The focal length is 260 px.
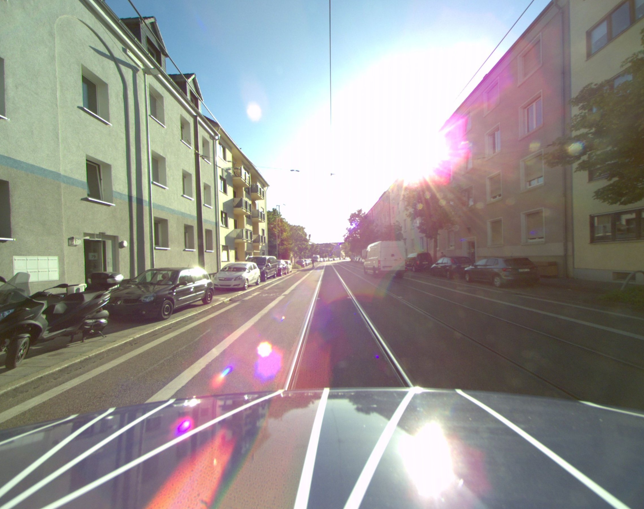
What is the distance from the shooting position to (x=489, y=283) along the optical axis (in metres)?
12.5

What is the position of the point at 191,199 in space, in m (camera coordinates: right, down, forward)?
(-7.85, -3.25, 15.63)

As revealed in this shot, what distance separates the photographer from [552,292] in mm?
10433

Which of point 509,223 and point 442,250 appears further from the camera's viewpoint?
point 442,250

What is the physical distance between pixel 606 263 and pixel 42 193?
2029cm

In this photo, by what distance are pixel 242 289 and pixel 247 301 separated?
7.91 feet

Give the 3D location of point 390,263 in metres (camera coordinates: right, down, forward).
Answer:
(4.25, 0.57, 15.96)

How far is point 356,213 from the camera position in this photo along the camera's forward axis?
66.5 metres

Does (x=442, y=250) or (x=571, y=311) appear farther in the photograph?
(x=442, y=250)

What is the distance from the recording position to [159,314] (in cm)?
702

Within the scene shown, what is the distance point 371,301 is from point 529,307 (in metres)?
4.75

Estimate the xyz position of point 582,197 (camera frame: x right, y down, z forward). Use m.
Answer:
(11.90, -2.61, 11.59)

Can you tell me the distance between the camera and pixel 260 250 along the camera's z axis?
31.3 meters

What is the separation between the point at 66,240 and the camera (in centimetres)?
817

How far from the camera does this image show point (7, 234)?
666cm

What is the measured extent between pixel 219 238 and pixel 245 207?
5.78 m

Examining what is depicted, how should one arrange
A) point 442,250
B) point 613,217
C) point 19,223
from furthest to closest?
point 442,250 → point 613,217 → point 19,223

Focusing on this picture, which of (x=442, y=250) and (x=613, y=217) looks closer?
(x=613, y=217)

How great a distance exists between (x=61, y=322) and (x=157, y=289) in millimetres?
2739

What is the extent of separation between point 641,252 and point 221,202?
906 inches

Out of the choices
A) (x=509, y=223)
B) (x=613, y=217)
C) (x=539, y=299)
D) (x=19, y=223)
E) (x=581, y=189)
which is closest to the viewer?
(x=19, y=223)

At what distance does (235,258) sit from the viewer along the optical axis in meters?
22.9

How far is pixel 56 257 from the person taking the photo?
7777mm
